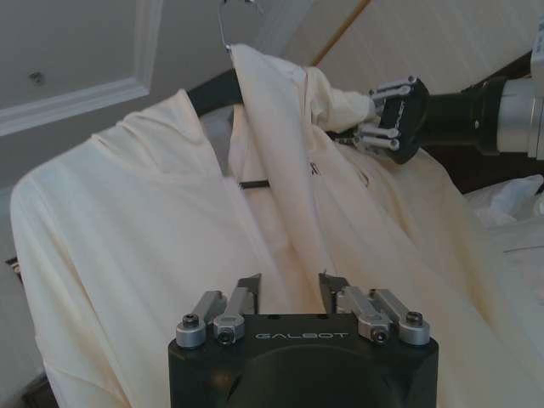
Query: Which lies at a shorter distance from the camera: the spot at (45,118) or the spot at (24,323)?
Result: the spot at (45,118)
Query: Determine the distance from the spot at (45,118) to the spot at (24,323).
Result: 1.64 meters
